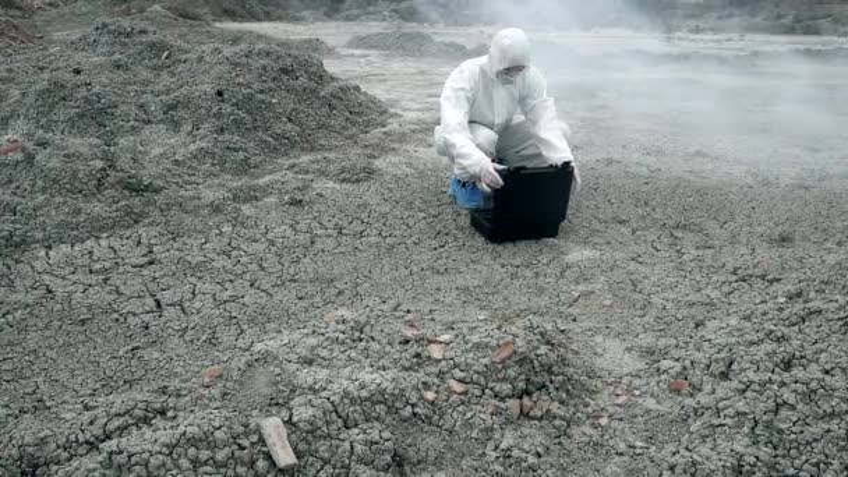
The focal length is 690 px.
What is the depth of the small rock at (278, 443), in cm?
232.0
